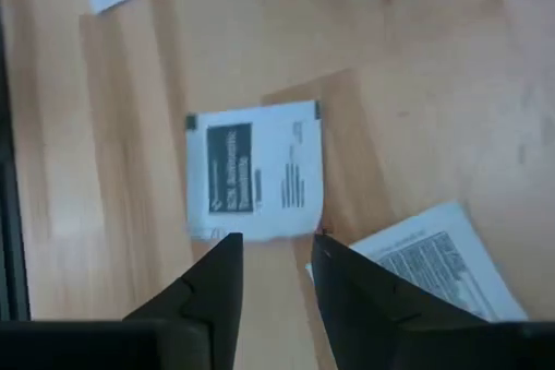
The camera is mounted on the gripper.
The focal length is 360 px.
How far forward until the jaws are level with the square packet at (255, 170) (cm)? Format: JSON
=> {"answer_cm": 3.6}
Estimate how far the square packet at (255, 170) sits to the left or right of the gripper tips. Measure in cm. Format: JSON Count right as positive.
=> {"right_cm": -0.8}
